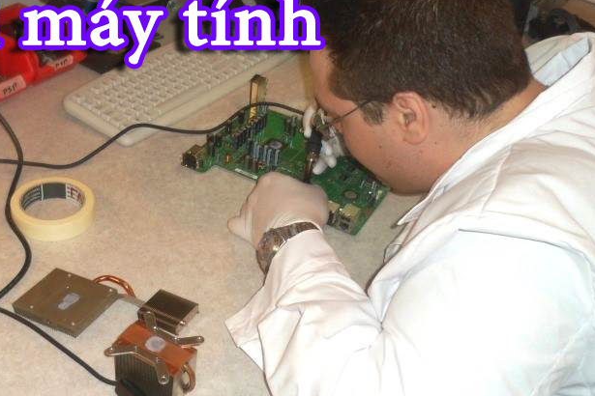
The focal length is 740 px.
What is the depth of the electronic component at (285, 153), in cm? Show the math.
Edge pixels: (208, 134), (380, 204)
Real size ~ 25.8 cm
Size in the image = sqrt((380 - 208)**2 + (204 - 134)**2) = 186 px
Depth = focal length * real size / size in the image = 740 * 25.8 / 186 = 102.6 cm
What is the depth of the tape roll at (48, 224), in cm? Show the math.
Edge pixels: (10, 209), (94, 209)
Real size ~ 10.1 cm
Size in the image = 94 - 10 = 84 px
Depth = focal length * real size / size in the image = 740 * 10.1 / 84 = 89.0 cm
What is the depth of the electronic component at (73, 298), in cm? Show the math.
Edge pixels: (12, 306), (120, 294)
Real size ~ 11.4 cm
Size in the image = sqrt((120 - 12)**2 + (306 - 294)**2) = 109 px
Depth = focal length * real size / size in the image = 740 * 11.4 / 109 = 77.4 cm
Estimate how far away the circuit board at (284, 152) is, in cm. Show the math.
Edge pixels: (207, 135), (379, 205)
Real size ~ 25.8 cm
Size in the image = sqrt((379 - 207)**2 + (205 - 135)**2) = 186 px
Depth = focal length * real size / size in the image = 740 * 25.8 / 186 = 102.6 cm
